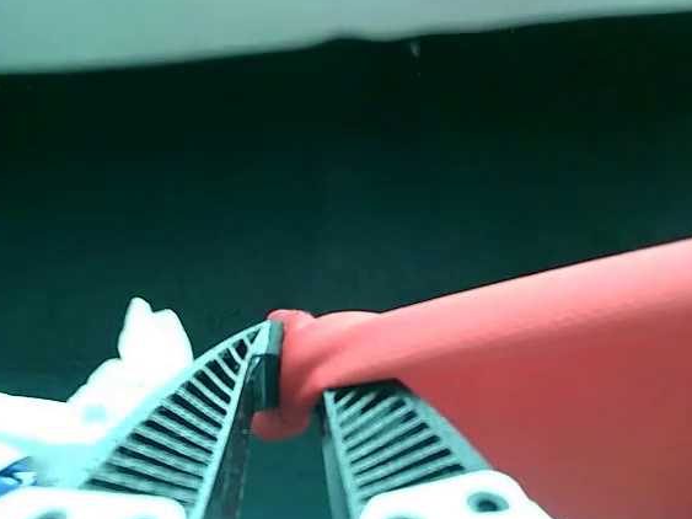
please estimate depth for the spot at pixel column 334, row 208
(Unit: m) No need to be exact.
I'd say 0.41 m.

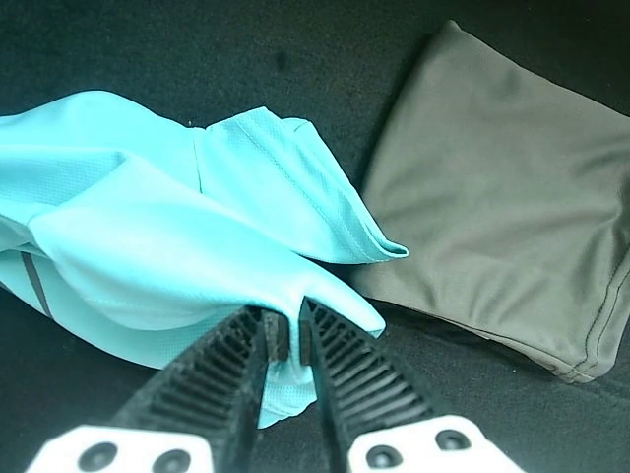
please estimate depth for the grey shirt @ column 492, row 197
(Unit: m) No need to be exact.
I'd say 0.27 m.

